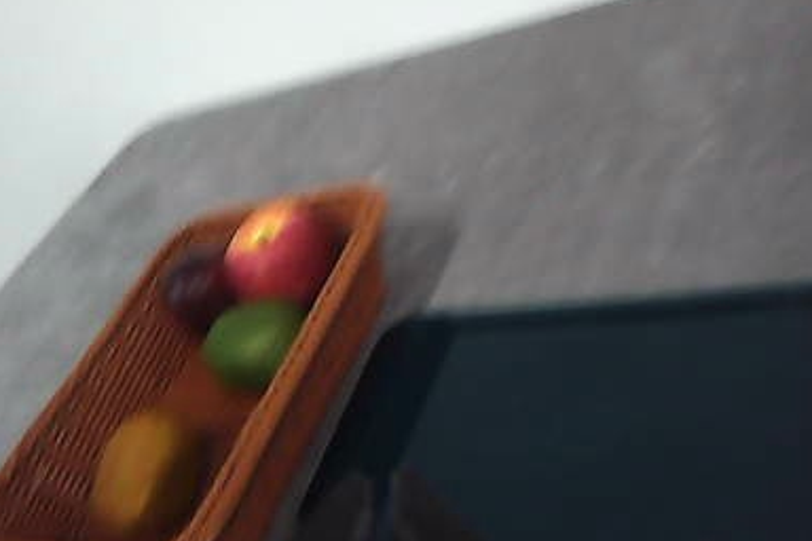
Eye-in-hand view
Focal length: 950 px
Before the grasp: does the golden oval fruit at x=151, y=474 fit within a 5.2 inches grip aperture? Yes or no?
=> Yes.
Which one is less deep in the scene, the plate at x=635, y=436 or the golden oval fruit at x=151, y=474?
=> The plate.
